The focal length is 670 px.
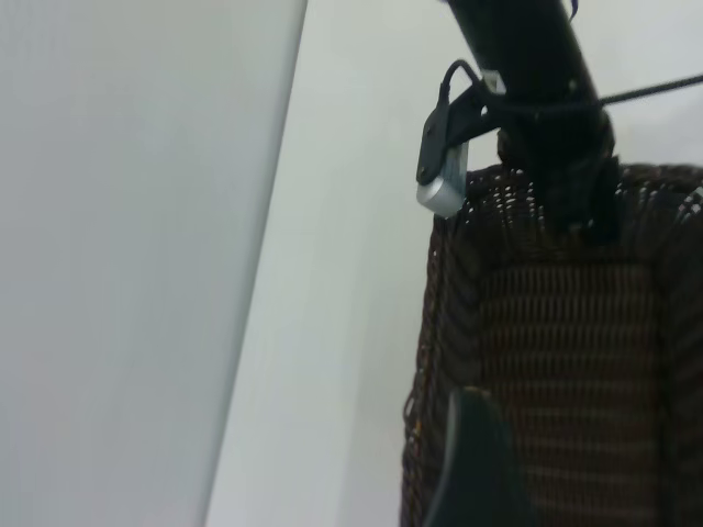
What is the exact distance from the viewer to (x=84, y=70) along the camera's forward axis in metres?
0.54

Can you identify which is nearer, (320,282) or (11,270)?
(11,270)

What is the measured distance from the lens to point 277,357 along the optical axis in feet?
2.25

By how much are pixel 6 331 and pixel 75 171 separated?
13.3cm

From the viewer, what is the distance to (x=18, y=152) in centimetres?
49.0

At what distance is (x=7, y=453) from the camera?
0.50m

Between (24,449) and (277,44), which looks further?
(277,44)

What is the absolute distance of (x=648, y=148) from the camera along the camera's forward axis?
525 millimetres

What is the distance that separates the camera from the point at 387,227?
26.28 inches

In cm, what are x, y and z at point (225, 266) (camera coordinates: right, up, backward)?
(-13.9, 0.6, -70.2)

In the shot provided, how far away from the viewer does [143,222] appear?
60.0cm

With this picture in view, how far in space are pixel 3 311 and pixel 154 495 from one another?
0.24m

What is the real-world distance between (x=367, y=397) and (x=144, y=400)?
0.20 meters

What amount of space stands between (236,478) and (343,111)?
0.40 m

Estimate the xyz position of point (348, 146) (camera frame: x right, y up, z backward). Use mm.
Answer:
(-11, 134, -719)

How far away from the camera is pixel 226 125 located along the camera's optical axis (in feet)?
2.27

